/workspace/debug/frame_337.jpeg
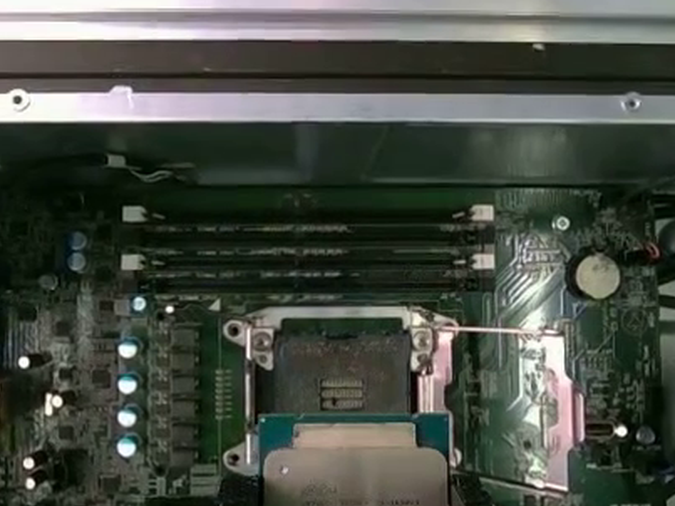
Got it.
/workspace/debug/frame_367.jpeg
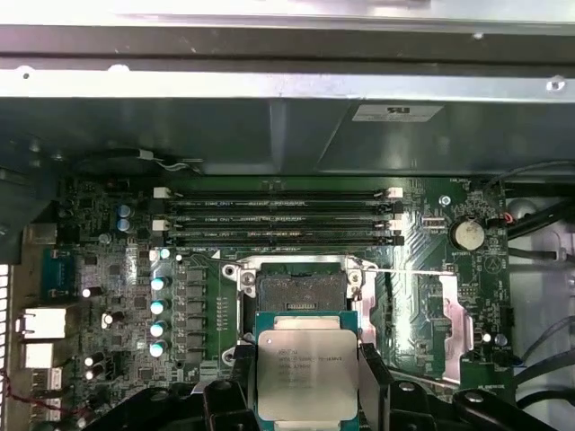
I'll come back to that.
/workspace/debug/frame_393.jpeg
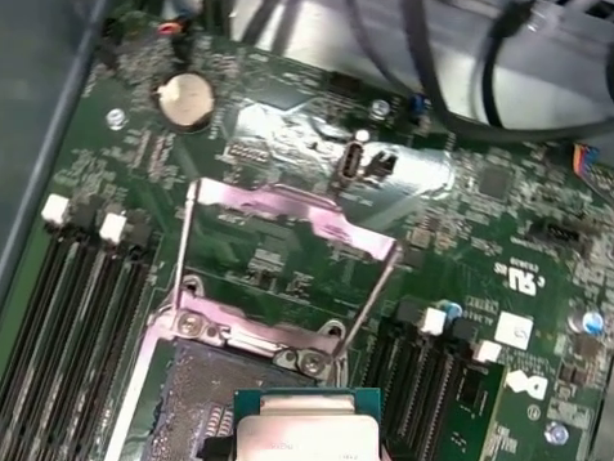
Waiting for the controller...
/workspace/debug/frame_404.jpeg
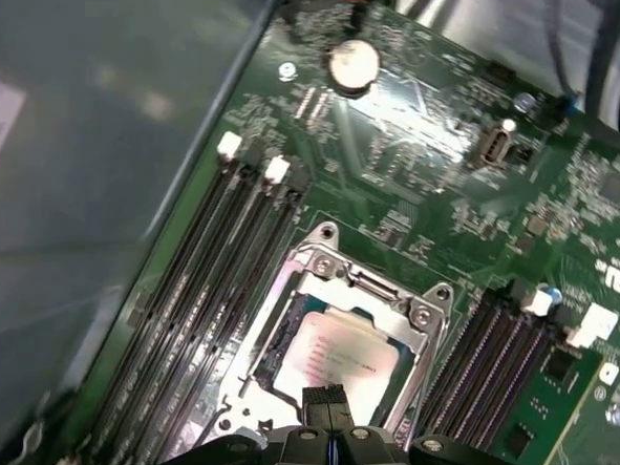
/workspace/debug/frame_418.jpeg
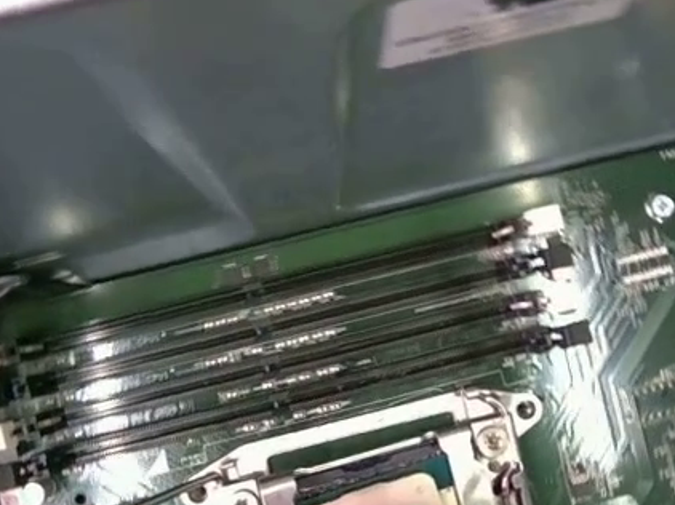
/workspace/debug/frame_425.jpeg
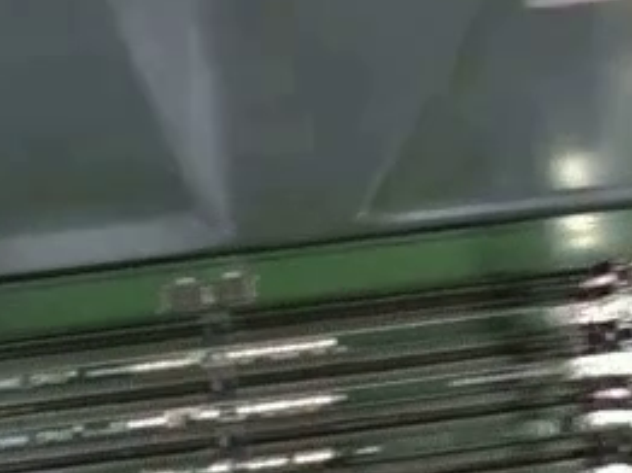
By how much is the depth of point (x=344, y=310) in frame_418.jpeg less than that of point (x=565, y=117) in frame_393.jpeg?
2.0 in
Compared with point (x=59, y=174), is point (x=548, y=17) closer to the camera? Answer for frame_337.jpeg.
No
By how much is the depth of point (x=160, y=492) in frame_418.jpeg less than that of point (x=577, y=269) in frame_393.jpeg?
1.3 in
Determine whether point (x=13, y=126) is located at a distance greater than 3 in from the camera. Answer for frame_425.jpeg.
Yes
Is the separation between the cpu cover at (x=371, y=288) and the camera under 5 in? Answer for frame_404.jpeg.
No
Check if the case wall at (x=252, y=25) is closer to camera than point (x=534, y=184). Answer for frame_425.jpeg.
Yes
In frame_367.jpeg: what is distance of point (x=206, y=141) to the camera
6.6 in
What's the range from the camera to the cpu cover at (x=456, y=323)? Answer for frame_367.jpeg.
7.3 in
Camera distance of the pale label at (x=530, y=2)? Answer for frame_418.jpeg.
2.8 in
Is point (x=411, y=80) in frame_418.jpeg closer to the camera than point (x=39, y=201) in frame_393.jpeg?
Yes
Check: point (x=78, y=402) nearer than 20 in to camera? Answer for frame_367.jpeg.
Yes
